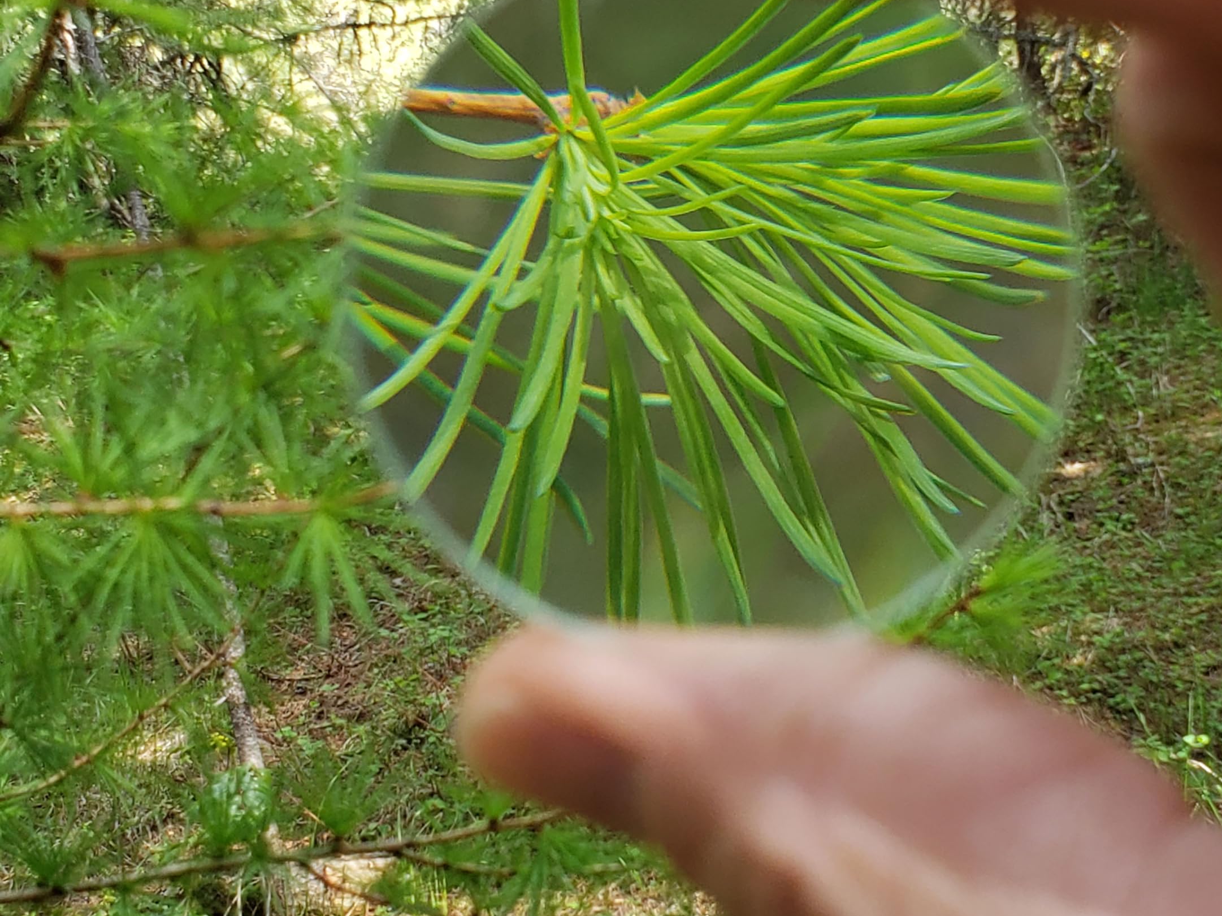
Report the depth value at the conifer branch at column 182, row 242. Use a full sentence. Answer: The scene depth at the conifer branch at column 182, row 242 is 353 mm.
